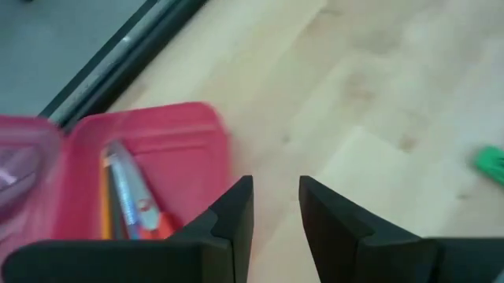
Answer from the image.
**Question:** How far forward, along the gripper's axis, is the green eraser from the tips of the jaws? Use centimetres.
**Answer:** About 7.3 cm

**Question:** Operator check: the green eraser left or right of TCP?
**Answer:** Right

